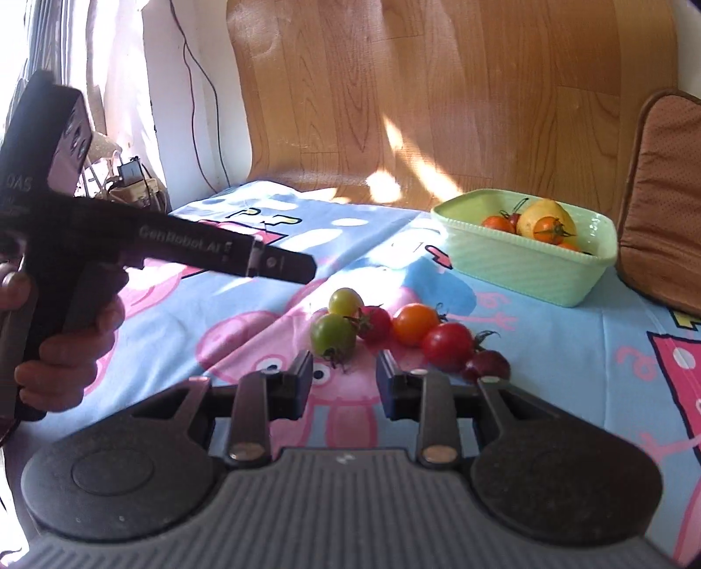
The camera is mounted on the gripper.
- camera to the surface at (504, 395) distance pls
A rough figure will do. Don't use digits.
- Eight centimetres.
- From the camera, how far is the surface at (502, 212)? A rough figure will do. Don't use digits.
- Thirty-five centimetres.
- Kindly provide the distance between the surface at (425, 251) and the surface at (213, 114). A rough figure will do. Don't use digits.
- Sixty-three centimetres.
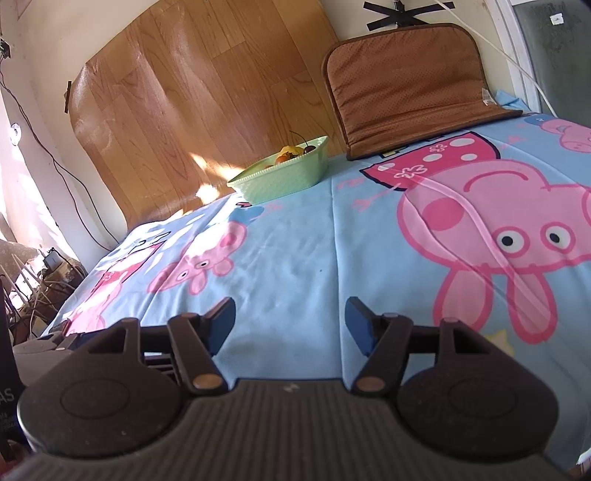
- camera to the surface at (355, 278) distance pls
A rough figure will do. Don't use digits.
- Twenty centimetres.
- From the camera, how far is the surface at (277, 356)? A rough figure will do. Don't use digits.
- Seventeen centimetres.
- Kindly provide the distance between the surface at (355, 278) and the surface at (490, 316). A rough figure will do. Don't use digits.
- Ten centimetres.
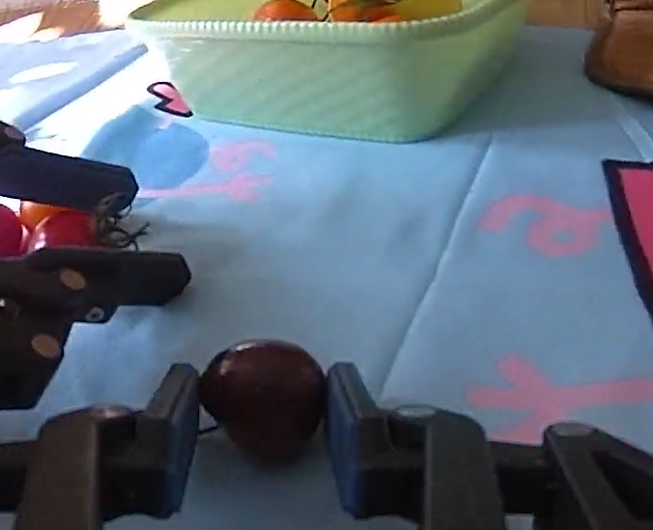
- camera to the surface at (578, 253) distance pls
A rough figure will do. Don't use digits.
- Twenty-one centimetres.
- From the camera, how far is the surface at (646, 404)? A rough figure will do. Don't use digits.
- Sixteen centimetres.
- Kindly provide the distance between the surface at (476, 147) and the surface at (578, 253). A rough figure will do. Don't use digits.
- Eight centimetres.
